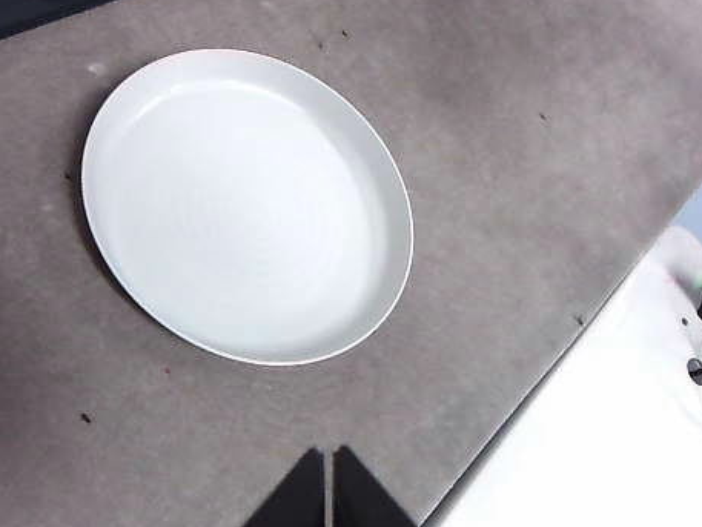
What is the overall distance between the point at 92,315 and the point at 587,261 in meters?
0.339

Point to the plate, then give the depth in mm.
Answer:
(245, 206), 389 mm

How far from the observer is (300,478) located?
4.23 inches

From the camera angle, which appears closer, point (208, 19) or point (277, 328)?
point (277, 328)

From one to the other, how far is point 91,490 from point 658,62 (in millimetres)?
586

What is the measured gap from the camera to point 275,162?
40.9 cm

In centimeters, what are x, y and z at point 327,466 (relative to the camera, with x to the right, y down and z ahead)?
(-1.2, 10.6, 35.7)

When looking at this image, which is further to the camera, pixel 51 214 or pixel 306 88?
pixel 306 88

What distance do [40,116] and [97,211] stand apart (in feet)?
0.204

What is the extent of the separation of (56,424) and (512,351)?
27.0 cm

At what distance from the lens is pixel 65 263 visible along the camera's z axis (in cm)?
33.5

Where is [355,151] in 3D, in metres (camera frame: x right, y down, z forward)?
(0.003, -0.069, 0.432)

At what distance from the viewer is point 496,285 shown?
45.6cm

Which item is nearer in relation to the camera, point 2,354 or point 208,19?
point 2,354

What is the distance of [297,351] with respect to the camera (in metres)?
0.365

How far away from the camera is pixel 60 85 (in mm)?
370

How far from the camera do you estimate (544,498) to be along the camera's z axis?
40.8 centimetres

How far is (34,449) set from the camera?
0.977ft
